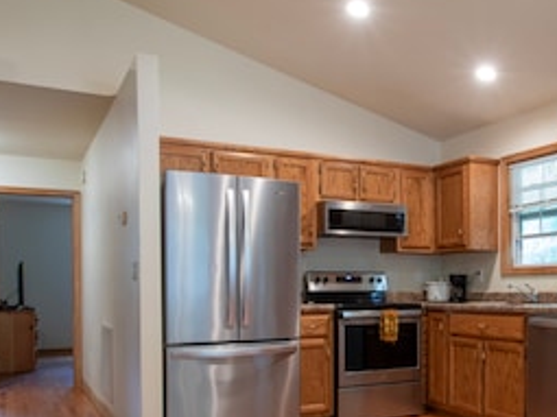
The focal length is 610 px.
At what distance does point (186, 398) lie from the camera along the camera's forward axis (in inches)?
159

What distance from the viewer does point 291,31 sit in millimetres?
4972

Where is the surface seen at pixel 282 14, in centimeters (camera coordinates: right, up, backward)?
(7, 139, -477)

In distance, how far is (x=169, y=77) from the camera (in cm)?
540

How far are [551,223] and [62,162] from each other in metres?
5.19

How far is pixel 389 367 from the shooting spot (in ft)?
15.8

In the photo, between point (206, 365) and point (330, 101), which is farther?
point (330, 101)

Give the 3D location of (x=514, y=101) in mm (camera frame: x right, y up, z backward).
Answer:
(1939, 865, -4919)

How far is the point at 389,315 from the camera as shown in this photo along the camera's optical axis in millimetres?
4781

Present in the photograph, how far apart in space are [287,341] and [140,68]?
2039 millimetres

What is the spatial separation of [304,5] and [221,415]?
291 cm

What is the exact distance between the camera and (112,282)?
17.0ft

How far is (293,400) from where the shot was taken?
14.2 ft

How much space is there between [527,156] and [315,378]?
8.25 feet

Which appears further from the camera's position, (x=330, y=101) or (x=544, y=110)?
(x=330, y=101)

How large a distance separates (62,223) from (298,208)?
23.3 ft

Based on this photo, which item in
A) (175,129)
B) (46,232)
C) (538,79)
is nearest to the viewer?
(538,79)

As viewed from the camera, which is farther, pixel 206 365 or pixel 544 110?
pixel 544 110

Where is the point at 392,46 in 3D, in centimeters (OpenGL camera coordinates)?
(88, 119, -473)

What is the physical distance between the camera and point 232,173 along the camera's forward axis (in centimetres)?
512

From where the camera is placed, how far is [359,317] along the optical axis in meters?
4.76

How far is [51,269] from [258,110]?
20.8ft

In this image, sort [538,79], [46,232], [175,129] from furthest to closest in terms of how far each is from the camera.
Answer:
[46,232]
[175,129]
[538,79]
